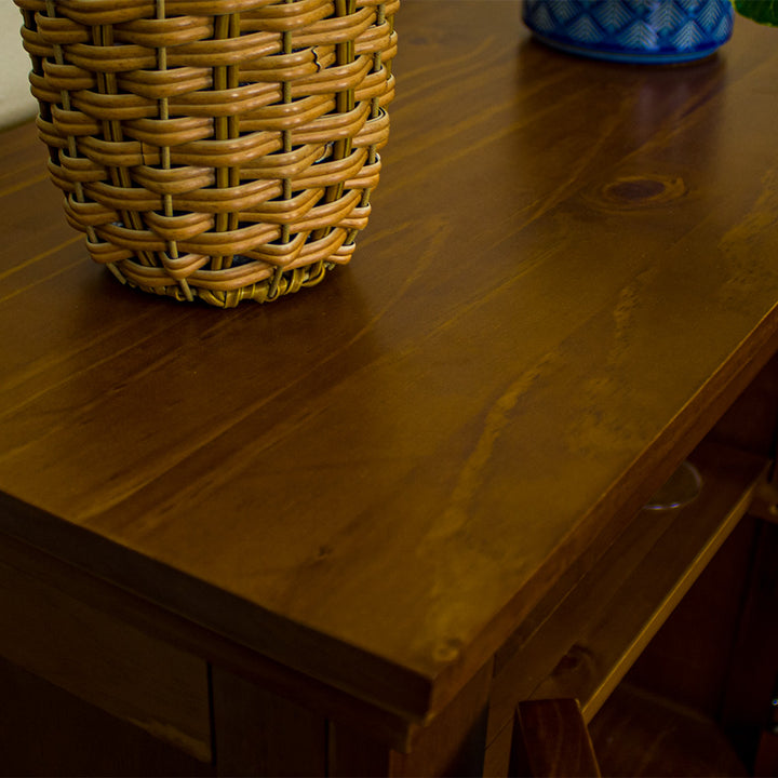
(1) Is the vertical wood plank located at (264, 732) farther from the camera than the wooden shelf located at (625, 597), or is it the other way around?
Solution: wooden shelf
